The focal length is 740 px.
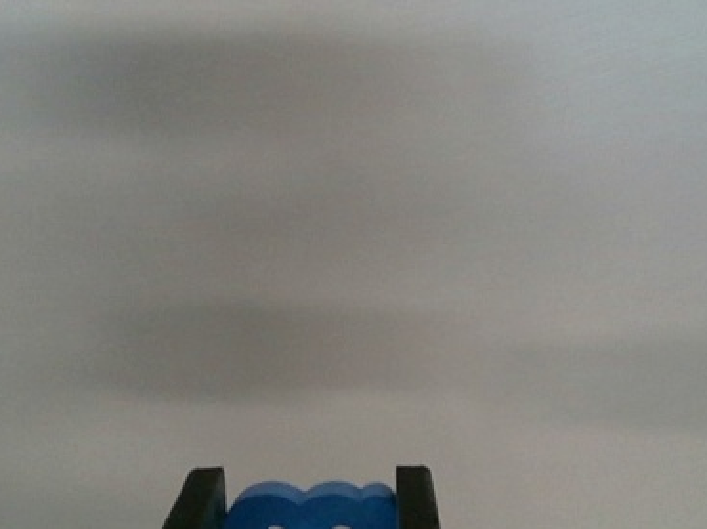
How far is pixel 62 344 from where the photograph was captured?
266 mm

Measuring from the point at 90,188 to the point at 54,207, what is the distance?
0.049 feet

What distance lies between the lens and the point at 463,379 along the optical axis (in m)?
0.256

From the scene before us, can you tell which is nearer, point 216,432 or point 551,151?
point 551,151

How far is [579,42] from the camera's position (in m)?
0.220

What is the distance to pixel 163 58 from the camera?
23.3cm

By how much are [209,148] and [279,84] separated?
0.031 m

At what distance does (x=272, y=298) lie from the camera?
0.254 metres

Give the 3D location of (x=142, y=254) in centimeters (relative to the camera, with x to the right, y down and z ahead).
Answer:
(-7.2, -0.3, 25.3)

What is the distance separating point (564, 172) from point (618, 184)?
17 millimetres

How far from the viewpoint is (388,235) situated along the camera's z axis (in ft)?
0.799

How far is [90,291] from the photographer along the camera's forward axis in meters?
0.259

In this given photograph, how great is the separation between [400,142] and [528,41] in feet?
0.163

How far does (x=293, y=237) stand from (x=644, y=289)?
117mm

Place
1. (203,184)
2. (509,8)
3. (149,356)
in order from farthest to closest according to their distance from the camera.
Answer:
(149,356) → (203,184) → (509,8)

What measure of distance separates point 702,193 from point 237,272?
0.152 metres

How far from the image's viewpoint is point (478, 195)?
0.777ft

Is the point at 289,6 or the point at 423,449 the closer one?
the point at 289,6

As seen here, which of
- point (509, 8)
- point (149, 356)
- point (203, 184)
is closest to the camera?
point (509, 8)

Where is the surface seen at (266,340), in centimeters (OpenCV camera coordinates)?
(-3.0, 2.6, 25.8)

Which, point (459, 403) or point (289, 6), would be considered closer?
point (289, 6)

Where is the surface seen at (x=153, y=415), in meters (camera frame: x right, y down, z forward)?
(-0.072, 0.055, 0.271)

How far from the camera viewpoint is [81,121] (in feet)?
0.791
